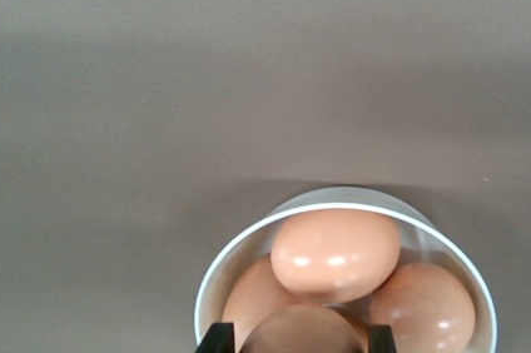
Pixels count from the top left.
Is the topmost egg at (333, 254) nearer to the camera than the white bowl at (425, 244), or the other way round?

The topmost egg

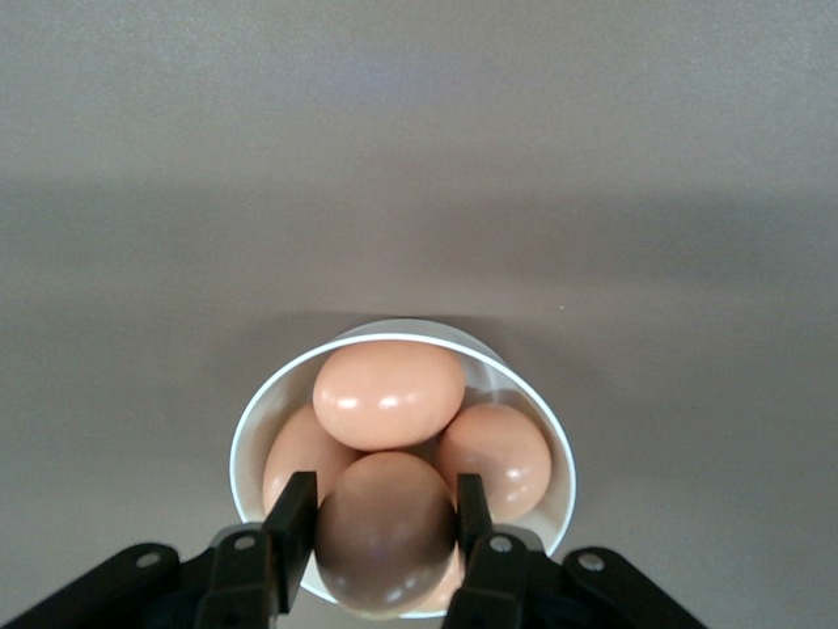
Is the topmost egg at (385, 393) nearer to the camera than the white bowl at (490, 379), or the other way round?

The topmost egg

